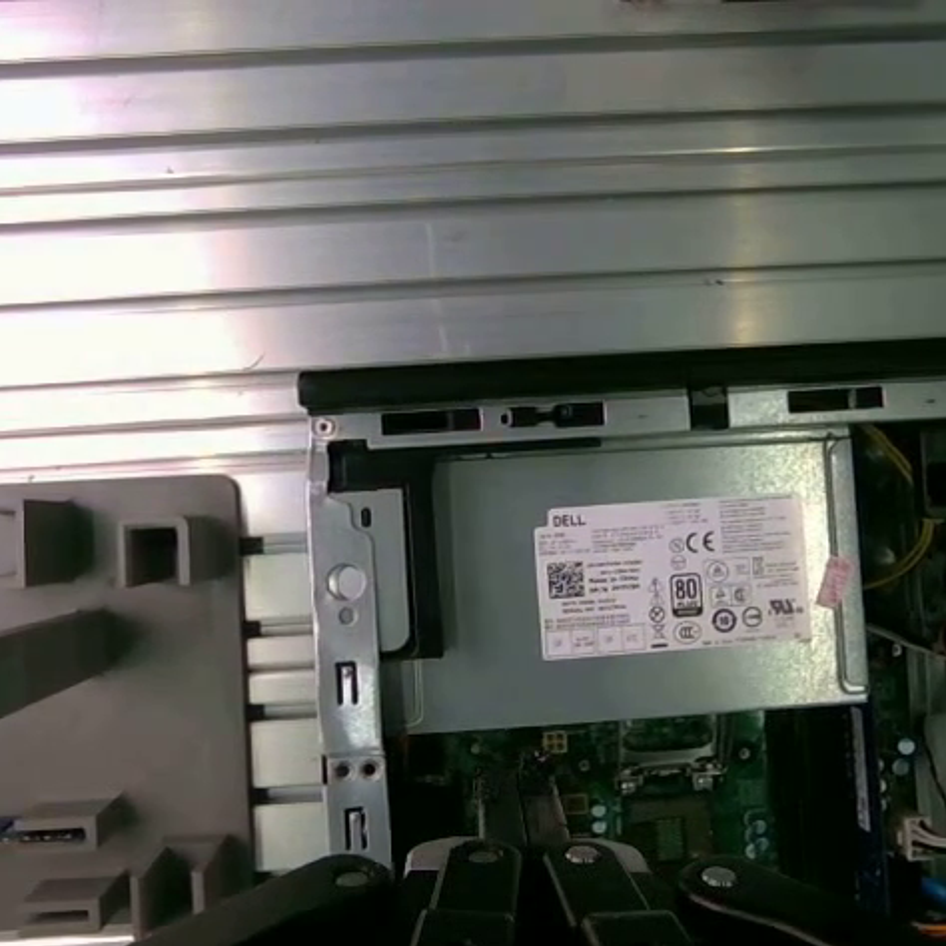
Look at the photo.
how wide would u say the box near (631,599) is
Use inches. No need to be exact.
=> 3
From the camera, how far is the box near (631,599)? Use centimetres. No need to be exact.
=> 22
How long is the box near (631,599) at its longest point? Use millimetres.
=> 109
